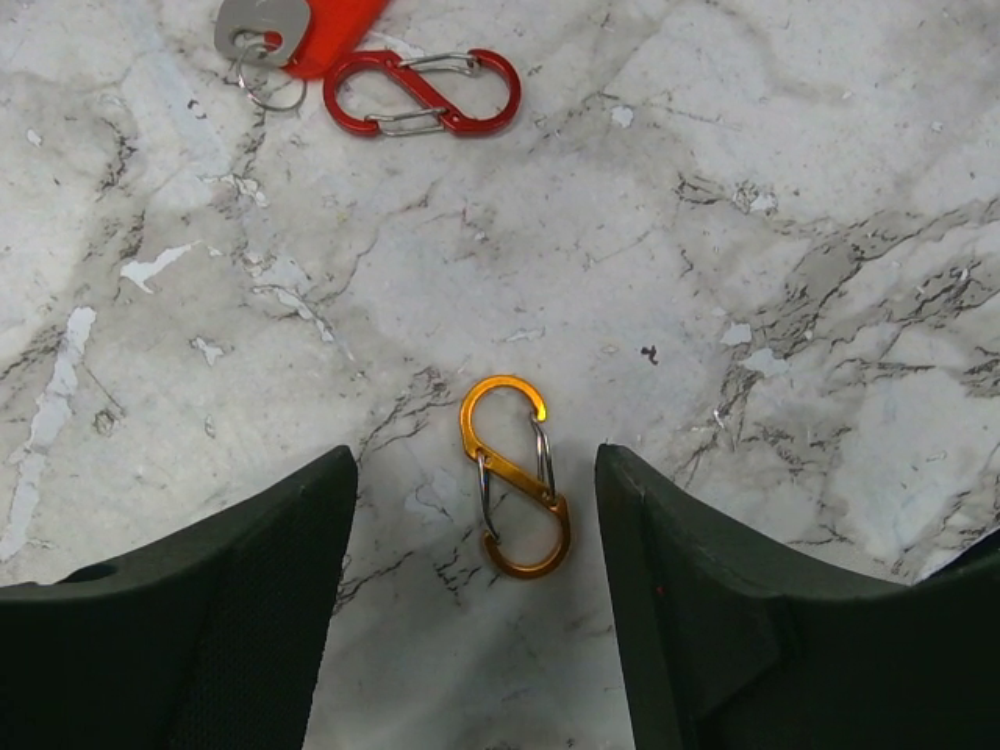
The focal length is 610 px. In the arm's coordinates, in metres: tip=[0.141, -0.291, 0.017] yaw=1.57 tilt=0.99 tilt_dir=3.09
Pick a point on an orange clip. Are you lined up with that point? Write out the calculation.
Orange clip: at (516, 477)
Where the gripper would land, going straight down: (475, 459)
Offset right in the image ≈ 0.010 m
Offset up in the image ≈ -0.004 m
Image right, in the arm's axes = (cos(yaw), sin(yaw)) = (cos(1.57), sin(1.57)) = (0.001, 1.000)
Image up, in the arm's axes = (-sin(yaw), cos(yaw)) = (-1.000, 0.001)
Move = offset right * image right + offset up * image up = 0.010 * (0.001, 1.000) + (-0.004) * (-1.000, 0.001) = (0.004, 0.010) m
Target = tip + move = (0.141, -0.291) + (0.004, 0.010) = (0.145, -0.281) m
Distance to move = sqrt(0.004^2 + 0.010^2) = 0.011 m
Lined up (within 0.02 m)? 0.011 < 0.02, so yes
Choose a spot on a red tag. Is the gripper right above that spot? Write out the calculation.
Red tag: at (338, 27)
Where the gripper would land, going straight down: (475, 459)
Offset right in the image ≈ -0.036 m
Offset up in the image ≈ 0.112 m
Image right, in the arm's axes = (cos(yaw), sin(yaw)) = (cos(1.57), sin(1.57)) = (0.001, 1.000)
Image up, in the arm's axes = (-sin(yaw), cos(yaw)) = (-1.000, 0.001)
Move = offset right * image right + offset up * image up = -0.036 * (0.001, 1.000) + 0.112 * (-1.000, 0.001) = (-0.112, -0.036) m
Target = tip + move = (0.141, -0.291) + (-0.112, -0.036) = (0.029, -0.327) m
Distance to move = sqrt((-0.112)^2 + (-0.036)^2) = 0.118 m
Lined up (within 0.02 m)? 0.118 >= 0.02, so no
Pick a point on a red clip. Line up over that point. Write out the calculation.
Red clip: at (424, 94)
Where the gripper would land, going straight down: (475, 459)
Offset right in the image ≈ -0.014 m
Offset up in the image ≈ 0.094 m
Image right, in the arm's axes = (cos(yaw), sin(yaw)) = (cos(1.57), sin(1.57)) = (0.001, 1.000)
Image up, in the arm's axes = (-sin(yaw), cos(yaw)) = (-1.000, 0.001)
Move = offset right * image right + offset up * image up = -0.014 * (0.001, 1.000) + 0.094 * (-1.000, 0.001) = (-0.094, -0.014) m
Target = tip + move = (0.141, -0.291) + (-0.094, -0.014) = (0.047, -0.305) m
Distance to move = sqrt((-0.094)^2 + (-0.014)^2) = 0.095 m
Already lined up (within 0.02 m)? 0.095 >= 0.02, so no
